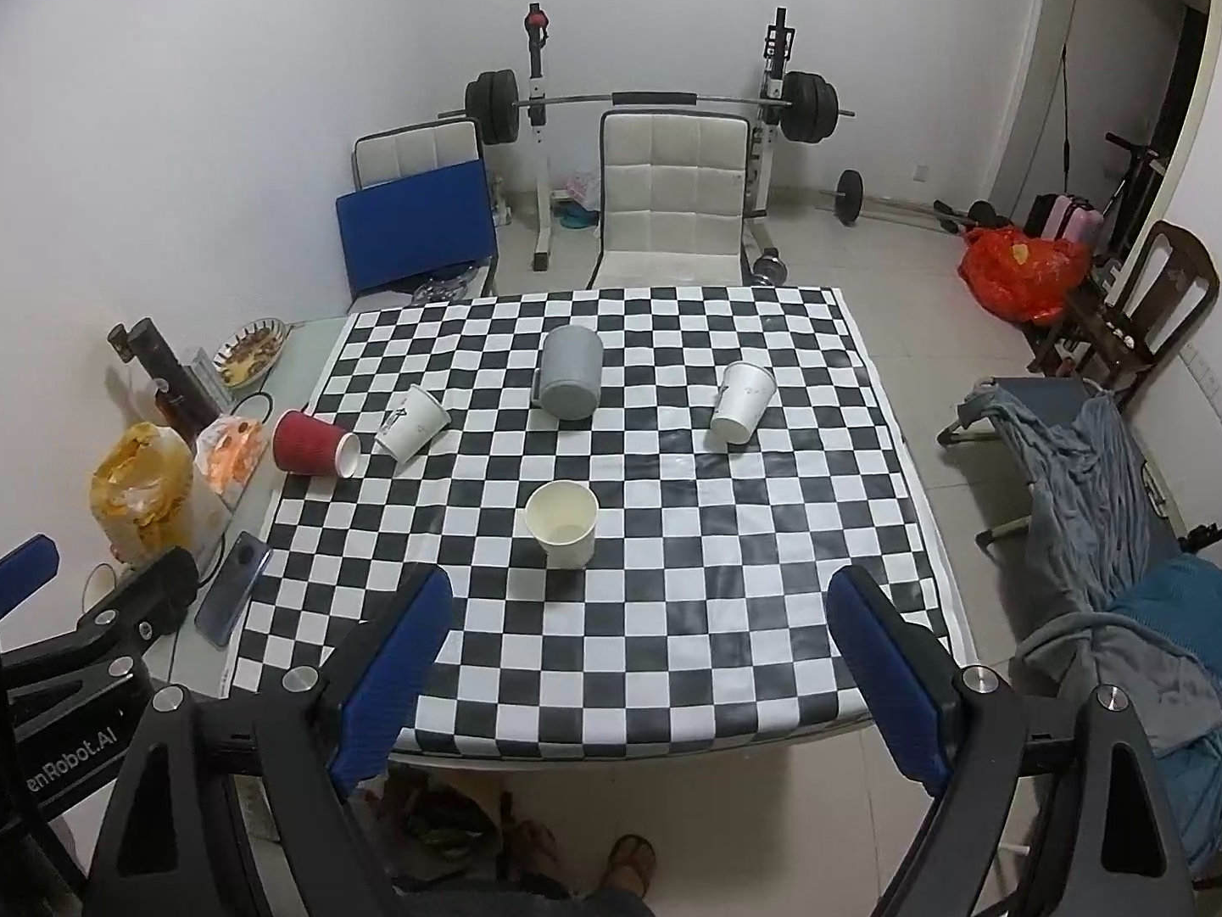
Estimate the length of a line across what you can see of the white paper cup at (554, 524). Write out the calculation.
Actual span ≈ 7.1 cm
Endpoints: (526, 524), (595, 524)
Apparent span = 595 - 526 = 69 px
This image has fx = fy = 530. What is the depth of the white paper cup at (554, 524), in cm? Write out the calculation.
Distance = focal length × actual span / apparent span = 530 × 7.1 / 69 = 54.5 cm
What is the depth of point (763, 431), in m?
0.70
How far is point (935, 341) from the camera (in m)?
1.92
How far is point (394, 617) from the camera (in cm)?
9.2
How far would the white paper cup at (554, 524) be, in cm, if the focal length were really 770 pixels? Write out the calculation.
Distance = focal length × actual span / apparent span = 770 × 7.1 / 69 = 79.2 cm
